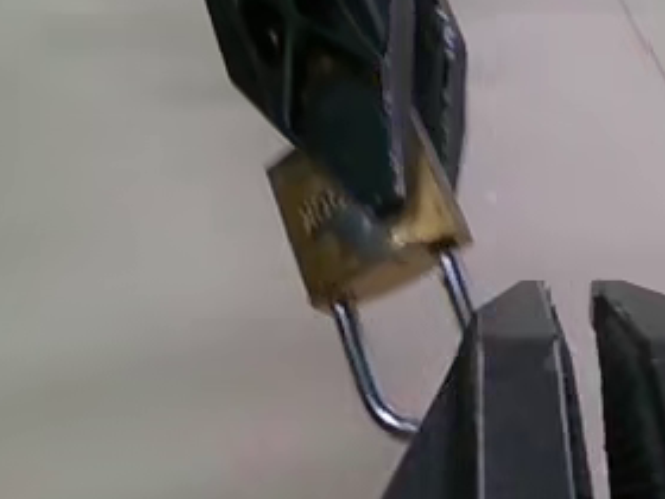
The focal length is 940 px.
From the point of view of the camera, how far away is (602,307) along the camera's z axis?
0.086 metres

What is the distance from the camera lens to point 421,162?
0.128 m

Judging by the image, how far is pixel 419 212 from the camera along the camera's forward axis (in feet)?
0.416

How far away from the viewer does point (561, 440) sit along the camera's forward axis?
0.068m

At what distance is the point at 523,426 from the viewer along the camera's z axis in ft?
0.225
